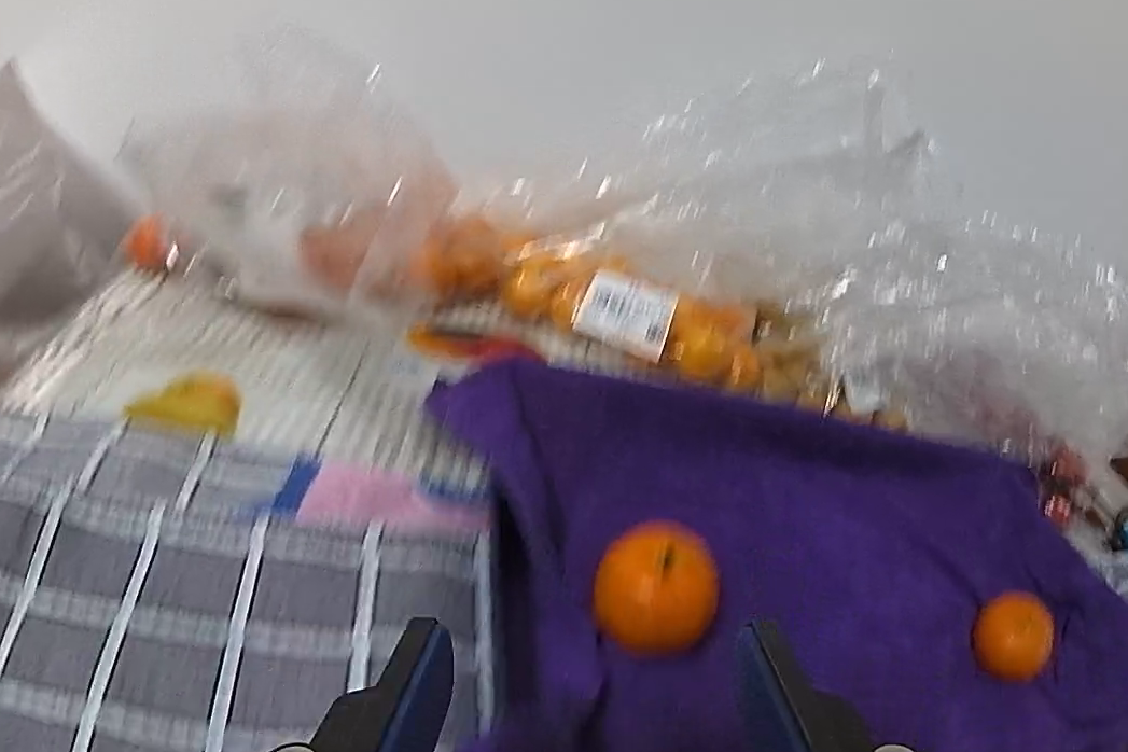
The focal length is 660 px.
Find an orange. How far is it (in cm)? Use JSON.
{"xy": [655, 584], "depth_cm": 20.9}
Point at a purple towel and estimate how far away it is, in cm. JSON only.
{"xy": [871, 541], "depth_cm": 31.5}
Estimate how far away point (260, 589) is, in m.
0.202
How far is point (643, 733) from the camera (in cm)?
20.0
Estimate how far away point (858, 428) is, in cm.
34.5
